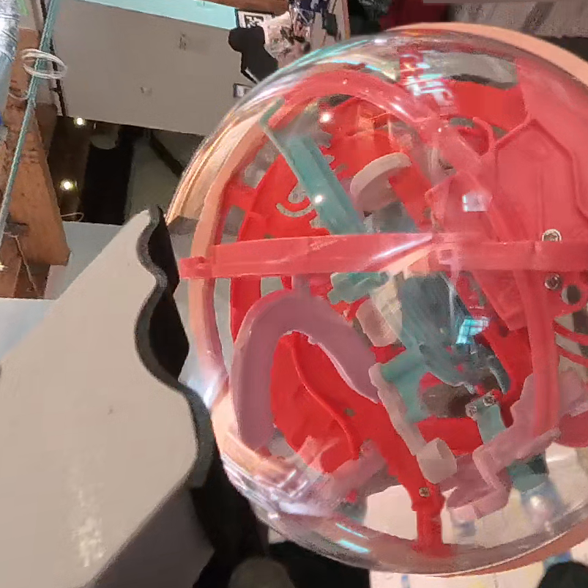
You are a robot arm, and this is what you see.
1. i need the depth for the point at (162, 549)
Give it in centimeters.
Somewhere near 7.2 centimeters.
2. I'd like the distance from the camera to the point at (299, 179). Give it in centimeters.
14.4 centimeters.
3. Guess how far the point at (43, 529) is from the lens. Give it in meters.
It's 0.073 meters away.
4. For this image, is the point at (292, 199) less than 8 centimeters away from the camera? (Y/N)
N
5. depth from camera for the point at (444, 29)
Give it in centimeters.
Roughly 14.2 centimeters from the viewpoint.
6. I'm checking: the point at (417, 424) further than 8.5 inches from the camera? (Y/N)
N
